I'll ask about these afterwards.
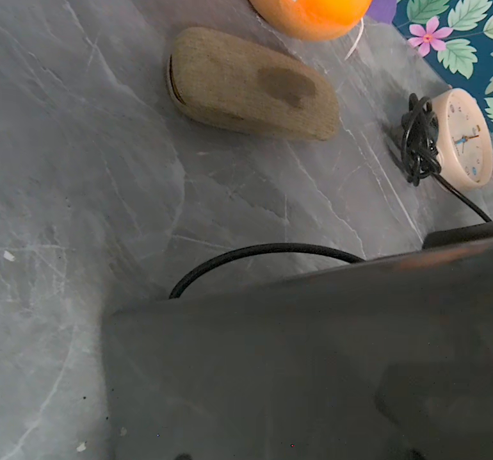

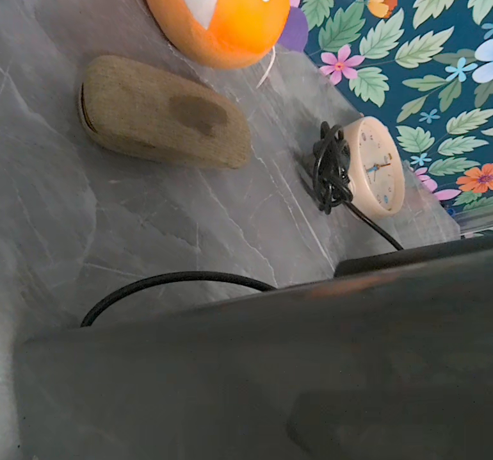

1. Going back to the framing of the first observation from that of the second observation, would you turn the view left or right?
left
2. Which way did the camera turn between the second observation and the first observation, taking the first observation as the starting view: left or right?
right
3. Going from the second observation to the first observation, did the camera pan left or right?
left
